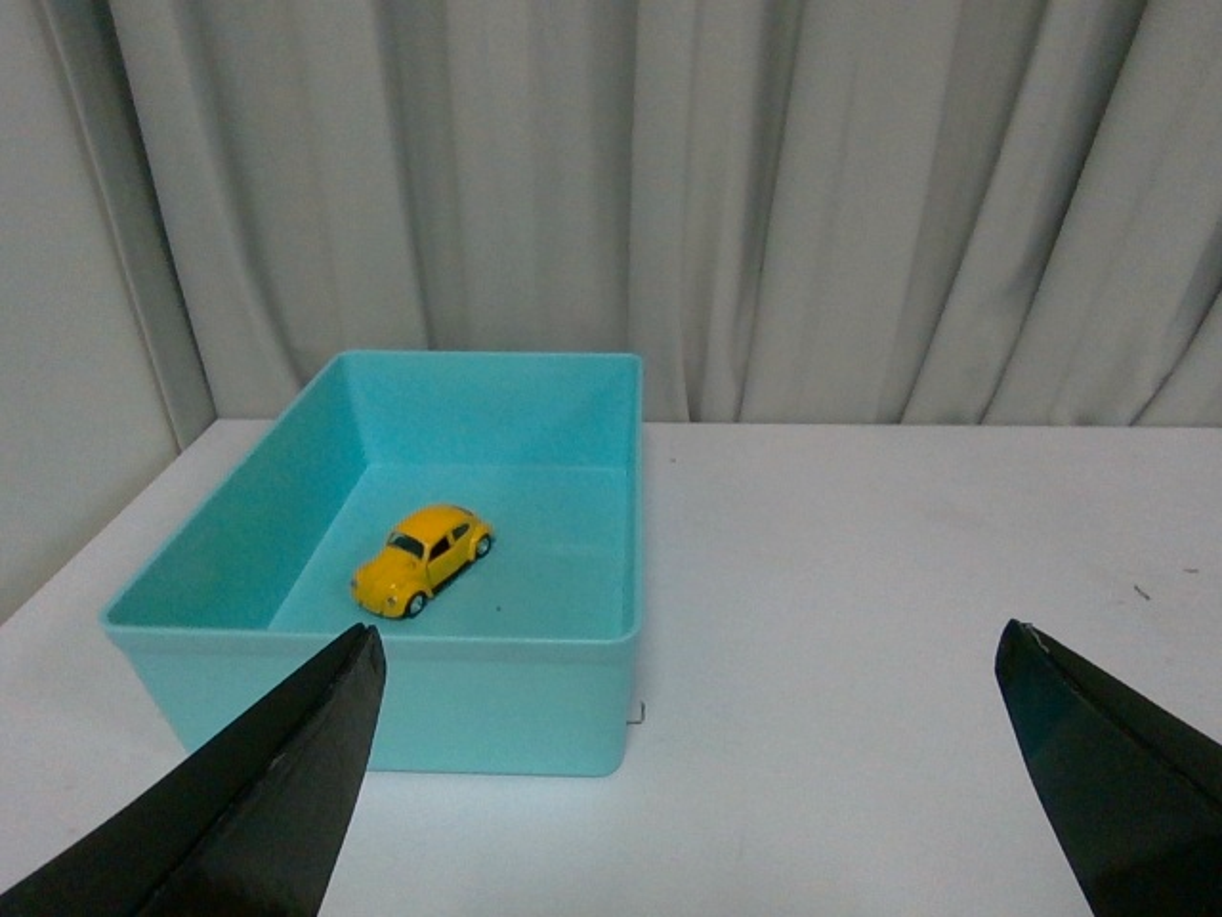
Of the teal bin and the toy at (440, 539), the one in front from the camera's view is the toy.
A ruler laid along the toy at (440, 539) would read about 9 centimeters.
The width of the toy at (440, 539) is 5 centimeters.
